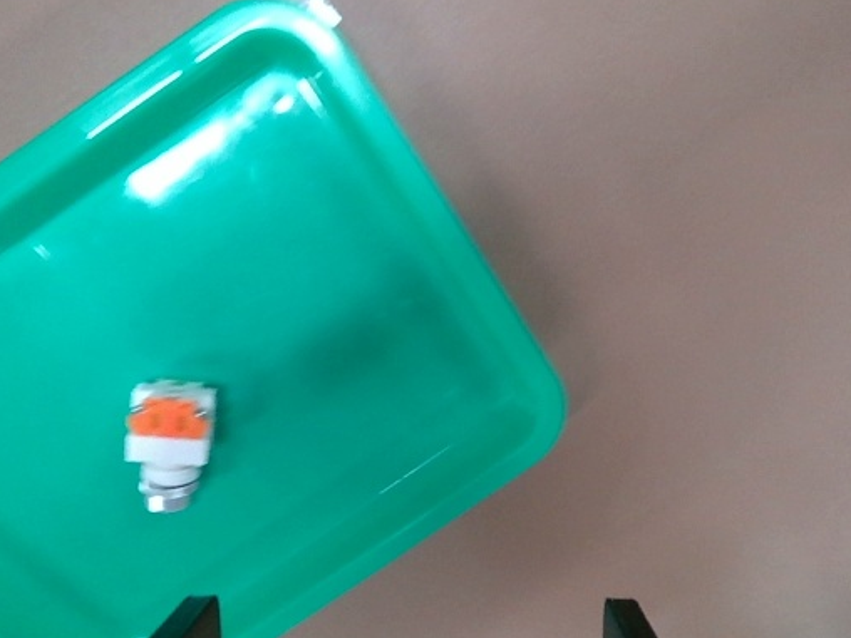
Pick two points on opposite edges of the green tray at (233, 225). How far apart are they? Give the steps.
True span ≈ 26.3 cm
Opposite edges: (15, 153), (318, 607)
Span in pixels = √((318 - 15)² + (607 - 153)²) = 546 px
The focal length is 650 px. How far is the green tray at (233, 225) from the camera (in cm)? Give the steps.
Distance = focal length · true span / span in pixels = 650 · 26.3 / 546 = 31.3 cm
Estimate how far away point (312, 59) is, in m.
0.279
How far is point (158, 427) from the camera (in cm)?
30.8
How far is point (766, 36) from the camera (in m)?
0.337
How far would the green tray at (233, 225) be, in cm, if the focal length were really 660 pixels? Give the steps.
Distance = focal length · true span / span in pixels = 660 · 26.3 / 546 = 31.8 cm
